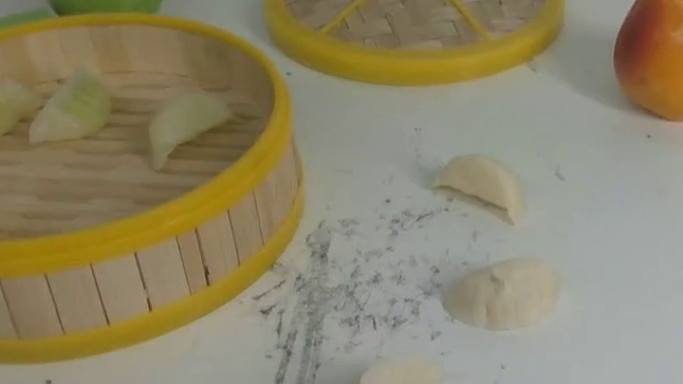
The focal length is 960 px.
Where along the depth axis is the spot at pixel (237, 81), counting from the camera? I need it in mm.
569 mm
Where along the depth axis is the spot at pixel (159, 48), counting from the camera? I need it in mm.
596 mm
Where along the depth axis is the spot at pixel (343, 358), counting from the camera? I need it in mm.
447 mm
